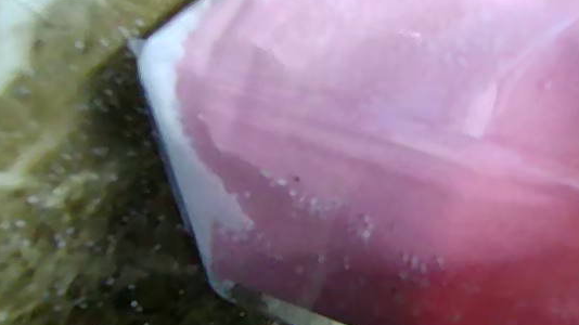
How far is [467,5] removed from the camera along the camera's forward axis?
8.5 cm

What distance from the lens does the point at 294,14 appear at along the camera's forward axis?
0.297 ft

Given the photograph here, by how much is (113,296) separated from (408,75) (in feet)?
0.196

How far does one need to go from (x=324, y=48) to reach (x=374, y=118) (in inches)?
0.57

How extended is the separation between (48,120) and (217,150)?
0.069 ft

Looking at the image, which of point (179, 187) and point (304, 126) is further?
point (179, 187)

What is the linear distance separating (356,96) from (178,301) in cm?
6.0

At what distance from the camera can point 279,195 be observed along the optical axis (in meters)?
0.088

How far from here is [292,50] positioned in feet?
0.282

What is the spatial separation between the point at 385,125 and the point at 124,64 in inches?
1.58

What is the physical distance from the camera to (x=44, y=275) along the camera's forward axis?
0.301 ft

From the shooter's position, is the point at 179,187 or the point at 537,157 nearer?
the point at 537,157

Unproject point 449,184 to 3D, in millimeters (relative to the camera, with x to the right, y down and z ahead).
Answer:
(20, 3, 73)

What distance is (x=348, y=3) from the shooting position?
0.295 feet

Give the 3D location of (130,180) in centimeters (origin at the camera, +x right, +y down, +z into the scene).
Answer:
(-2.3, 0.3, 10.0)

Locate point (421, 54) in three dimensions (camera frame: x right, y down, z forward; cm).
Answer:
(1.8, -1.5, 8.1)

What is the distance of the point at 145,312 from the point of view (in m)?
0.112

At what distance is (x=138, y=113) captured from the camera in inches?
3.81

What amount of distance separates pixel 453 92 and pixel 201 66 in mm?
36

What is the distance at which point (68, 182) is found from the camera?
0.298 ft
